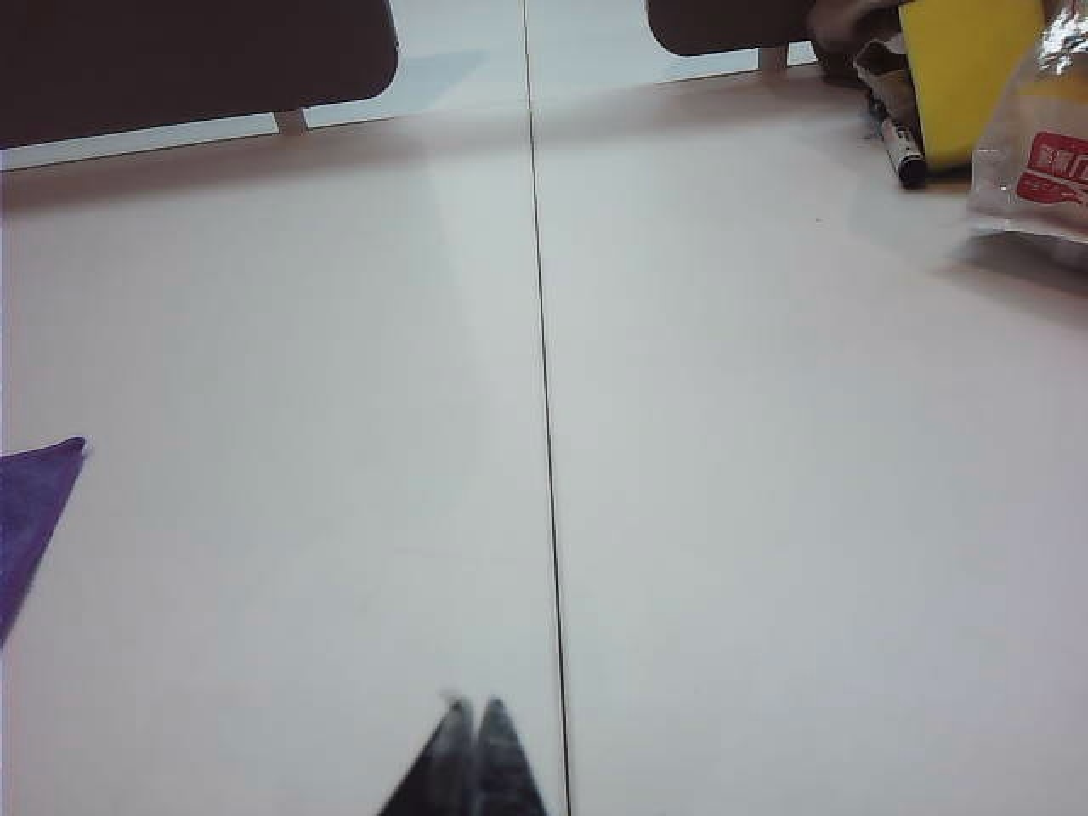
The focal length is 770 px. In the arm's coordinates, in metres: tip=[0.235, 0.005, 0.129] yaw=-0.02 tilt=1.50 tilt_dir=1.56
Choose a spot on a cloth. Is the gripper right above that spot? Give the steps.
Cloth: at (31, 502)
Where the gripper would land: below the image
Offset right in the image ≈ -0.217 m
Offset up in the image ≈ 0.169 m
Image right, in the arm's axes = (cos(yaw), sin(yaw)) = (cos(-0.02), sin(-0.02)) = (1.000, -0.020)
Image up, in the arm's axes = (-sin(yaw), cos(yaw)) = (0.020, 1.000)
Move = offset right · image right + offset up · image up = -0.217 · (1.000, -0.020) + 0.169 · (0.020, 1.000) = (-0.214, 0.173) m
Goal = tip + move = (0.235, 0.005) + (-0.214, 0.173) = (0.021, 0.178) m
Length of the move = √((-0.214)² + 0.173²) = 0.275 m
Lined up (within 0.02 m)? 0.275 ≥ 0.02, so no
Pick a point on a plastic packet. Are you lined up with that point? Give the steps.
Plastic packet: at (1041, 145)
Where the gripper would land: below the image
Offset right in the image ≈ 0.208 m
Offset up in the image ≈ 0.286 m
Image right, in the arm's axes = (cos(yaw), sin(yaw)) = (cos(-0.02), sin(-0.02)) = (1.000, -0.020)
Image up, in the arm's axes = (-sin(yaw), cos(yaw)) = (0.020, 1.000)
Move = offset right · image right + offset up · image up = 0.208 · (1.000, -0.020) + 0.286 · (0.020, 1.000) = (0.214, 0.282) m
Goal = tip + move = (0.235, 0.005) + (0.214, 0.282) = (0.449, 0.287) m
Length of the move = √(0.214² + 0.282²) = 0.354 m
Lined up (within 0.02 m)? 0.354 ≥ 0.02, so no
